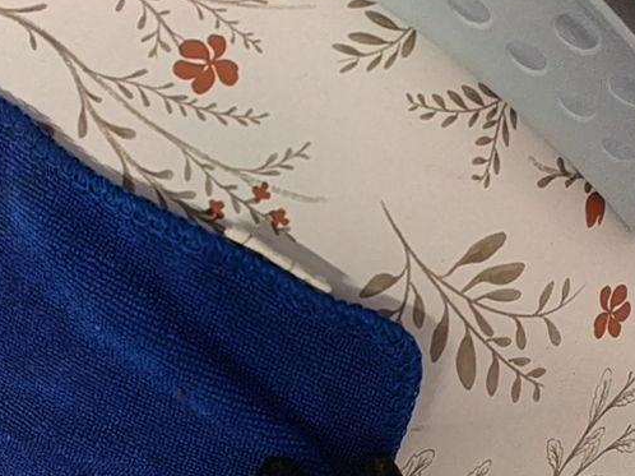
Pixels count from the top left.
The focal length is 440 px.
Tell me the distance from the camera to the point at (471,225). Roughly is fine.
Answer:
Approx. 10 cm
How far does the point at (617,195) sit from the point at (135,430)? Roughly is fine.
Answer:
Approx. 13 cm
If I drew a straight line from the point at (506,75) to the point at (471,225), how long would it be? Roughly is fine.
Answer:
Approx. 4 cm
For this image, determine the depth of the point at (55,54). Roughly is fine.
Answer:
Approx. 8 cm
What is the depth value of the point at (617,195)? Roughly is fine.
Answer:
Approx. 9 cm
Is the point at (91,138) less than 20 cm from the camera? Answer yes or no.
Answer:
Yes
